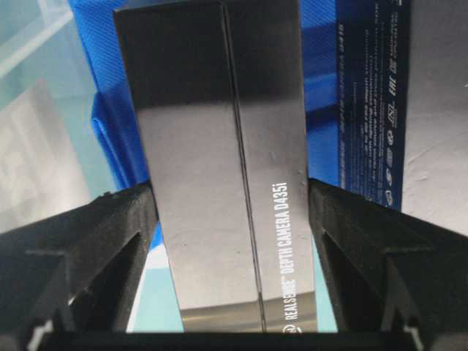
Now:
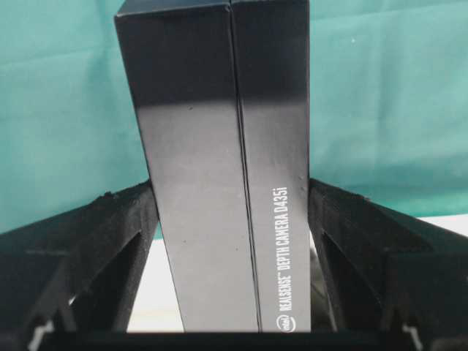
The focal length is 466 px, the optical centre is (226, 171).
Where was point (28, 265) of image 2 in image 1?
on the gripper
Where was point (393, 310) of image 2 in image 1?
on the gripper
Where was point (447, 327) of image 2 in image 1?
on the gripper
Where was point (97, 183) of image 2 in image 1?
out of view
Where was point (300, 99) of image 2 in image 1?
moved
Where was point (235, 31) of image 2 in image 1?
moved
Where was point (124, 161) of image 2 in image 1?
out of view
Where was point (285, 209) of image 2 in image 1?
moved
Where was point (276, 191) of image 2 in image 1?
moved
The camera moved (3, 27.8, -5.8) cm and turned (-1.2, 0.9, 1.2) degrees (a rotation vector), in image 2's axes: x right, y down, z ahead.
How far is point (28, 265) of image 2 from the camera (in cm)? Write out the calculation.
In image 1: it moves with the camera, so can't triangulate
Depth ~ 9.2 cm
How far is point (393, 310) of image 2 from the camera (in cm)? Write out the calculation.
In image 1: it moves with the camera, so can't triangulate
Depth ~ 9.0 cm
